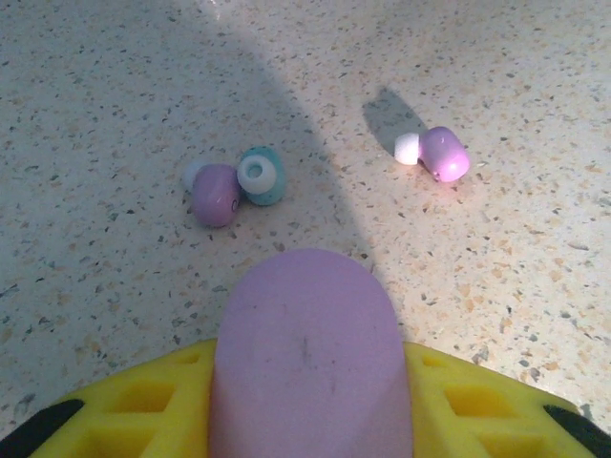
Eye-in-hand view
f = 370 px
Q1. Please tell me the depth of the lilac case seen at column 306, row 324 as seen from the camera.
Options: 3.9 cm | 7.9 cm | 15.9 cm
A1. 7.9 cm

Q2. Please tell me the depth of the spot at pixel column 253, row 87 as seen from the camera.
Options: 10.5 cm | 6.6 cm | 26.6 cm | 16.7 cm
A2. 16.7 cm

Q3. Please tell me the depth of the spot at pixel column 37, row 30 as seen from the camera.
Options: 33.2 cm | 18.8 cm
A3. 18.8 cm

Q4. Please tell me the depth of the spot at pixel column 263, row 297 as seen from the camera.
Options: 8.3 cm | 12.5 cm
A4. 8.3 cm

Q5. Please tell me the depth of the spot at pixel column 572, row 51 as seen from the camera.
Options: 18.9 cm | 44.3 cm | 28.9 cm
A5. 18.9 cm

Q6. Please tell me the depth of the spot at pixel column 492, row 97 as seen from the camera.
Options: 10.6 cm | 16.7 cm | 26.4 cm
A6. 16.7 cm

